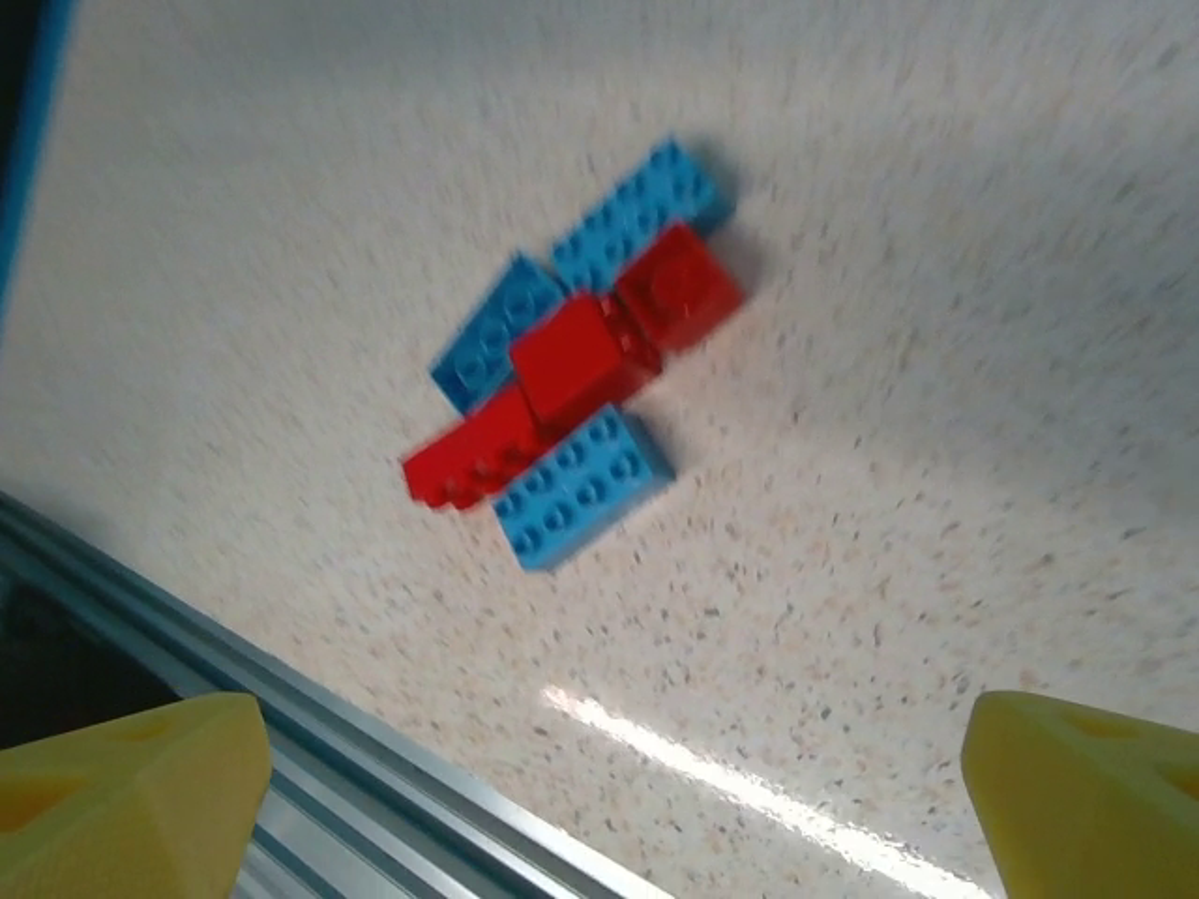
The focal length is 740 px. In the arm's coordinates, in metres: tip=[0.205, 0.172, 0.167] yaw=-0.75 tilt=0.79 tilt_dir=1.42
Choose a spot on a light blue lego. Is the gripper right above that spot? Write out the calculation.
Light blue lego: pixel (606, 469)
Going straight down, the gripper lands at: (862, 638)
Error right in the picture: about -0.079 m
Error up in the picture: about 0.057 m
Picture right, in the arm's axes = (cos(yaw), sin(yaw)) = (cos(-0.75), sin(-0.75)) = (0.732, -0.682)
Picture up, in the arm's axes = (-sin(yaw), cos(yaw)) = (0.682, 0.732)
Move = error right * picture right + error up * picture up = -0.079 * (0.732, -0.682) + 0.057 * (0.682, 0.732) = (-0.019, 0.096) m
New position = tip + move = (0.205, 0.172) + (-0.019, 0.096) = (0.186, 0.268) m
Distance to move = sqrt((-0.019)^2 + 0.096^2) = 0.098 m
Lined up (within 0.02 m)? 0.098 >= 0.02, so no
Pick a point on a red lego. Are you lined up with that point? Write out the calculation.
Red lego: pixel (677, 289)
Going straight down, the gripper lands at: (862, 638)
Error right in the picture: about -0.048 m
Error up in the picture: about 0.115 m
Picture right, in the arm's axes = (cos(yaw), sin(yaw)) = (cos(-0.75), sin(-0.75)) = (0.732, -0.682)
Picture up, in the arm's axes = (-sin(yaw), cos(yaw)) = (0.682, 0.732)
Move = error right * picture right + error up * picture up = -0.048 * (0.732, -0.682) + 0.115 * (0.682, 0.732) = (0.043, 0.117) m
New position = tip + move = (0.205, 0.172) + (0.043, 0.117) = (0.248, 0.289) m
Distance to move = sqrt(0.043^2 + 0.117^2) = 0.125 m
Lined up (within 0.02 m)? 0.125 >= 0.02, so no
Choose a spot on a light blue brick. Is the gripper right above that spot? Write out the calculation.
Light blue brick: pixel (667, 188)
Going straight down, the gripper lands at: (862, 638)
Error right in the picture: about -0.052 m
Error up in the picture: about 0.154 m
Picture right, in the arm's axes = (cos(yaw), sin(yaw)) = (cos(-0.75), sin(-0.75)) = (0.732, -0.682)
Picture up, in the arm's axes = (-sin(yaw), cos(yaw)) = (0.682, 0.732)
Move = error right * picture right + error up * picture up = -0.052 * (0.732, -0.682) + 0.154 * (0.682, 0.732) = (0.067, 0.148) m
New position = tip + move = (0.205, 0.172) + (0.067, 0.148) = (0.272, 0.320) m
Distance to move = sqrt(0.067^2 + 0.148^2) = 0.162 m
Lined up (within 0.02 m)? 0.162 >= 0.02, so no
